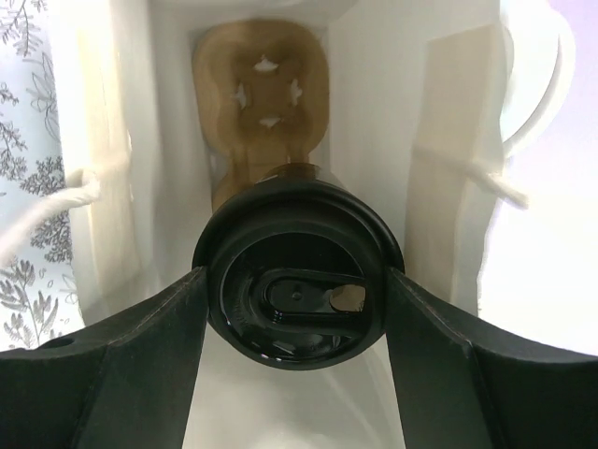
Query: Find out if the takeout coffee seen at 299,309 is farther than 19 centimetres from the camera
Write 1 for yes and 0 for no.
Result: 0
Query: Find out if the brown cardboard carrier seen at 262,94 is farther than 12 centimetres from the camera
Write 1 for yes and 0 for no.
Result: 1
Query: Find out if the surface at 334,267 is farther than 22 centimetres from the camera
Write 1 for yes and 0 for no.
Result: 0
